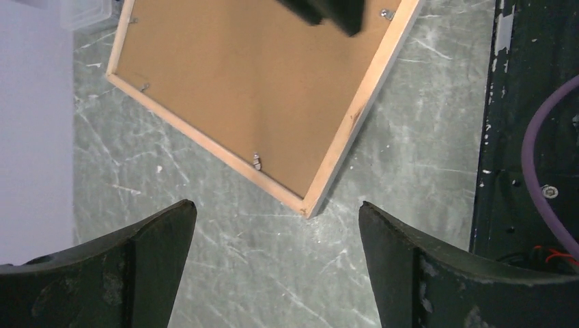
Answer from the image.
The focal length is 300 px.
Q1. Left/right offset of the small metal clip at pixel [256, 156] with respect to the end effector? Reply in plain English.
A1. 3.6 cm left or so.

Q2. Tool tip moves 20 cm along its heading. Still short of the small metal clip at pixel [256, 156] afterwards?
A2. No.

Q3. Lateral shift needed to align the end effector with the brown backing board at pixel [260, 80]? Reply in plain English.
A3. That's 3.1 cm left.

Q4. How far forward is the brown backing board at pixel [260, 80], measured from the fingertips along where the gripper points? Reply in plain English.
A4. 22.7 cm in the pointing direction.

